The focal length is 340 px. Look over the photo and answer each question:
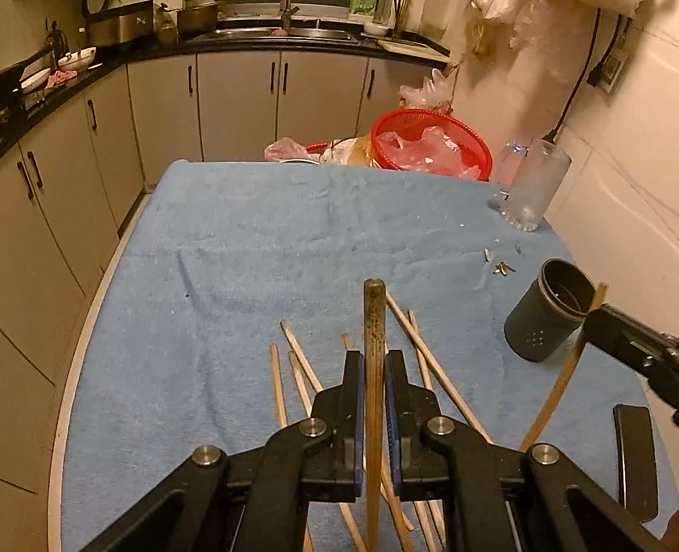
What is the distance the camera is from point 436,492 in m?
0.064

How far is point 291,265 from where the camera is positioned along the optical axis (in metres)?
0.404

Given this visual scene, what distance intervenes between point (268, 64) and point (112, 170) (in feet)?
2.639

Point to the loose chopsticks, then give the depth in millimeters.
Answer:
(425, 352), 339 millimeters

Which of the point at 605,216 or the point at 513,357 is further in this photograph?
the point at 605,216

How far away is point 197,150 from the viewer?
57.52 inches

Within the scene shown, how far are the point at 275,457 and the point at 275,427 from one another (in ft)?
0.738

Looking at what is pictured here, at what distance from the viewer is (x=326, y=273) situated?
0.401m

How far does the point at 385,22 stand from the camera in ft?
4.843

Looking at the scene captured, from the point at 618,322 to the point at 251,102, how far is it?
1513mm

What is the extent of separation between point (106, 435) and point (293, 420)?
181 millimetres

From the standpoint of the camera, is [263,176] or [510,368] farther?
[263,176]

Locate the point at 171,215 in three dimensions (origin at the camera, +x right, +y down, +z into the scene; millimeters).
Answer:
(-240, -84, 439)

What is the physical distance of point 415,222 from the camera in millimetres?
492

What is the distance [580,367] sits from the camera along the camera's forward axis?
34.3 centimetres

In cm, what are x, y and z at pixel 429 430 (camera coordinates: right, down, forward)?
(2.1, 3.7, 7.4)

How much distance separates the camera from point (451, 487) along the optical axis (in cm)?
6.1

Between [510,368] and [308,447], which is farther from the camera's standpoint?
[510,368]

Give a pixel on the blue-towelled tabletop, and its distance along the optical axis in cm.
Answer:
(258, 253), 40.9 cm
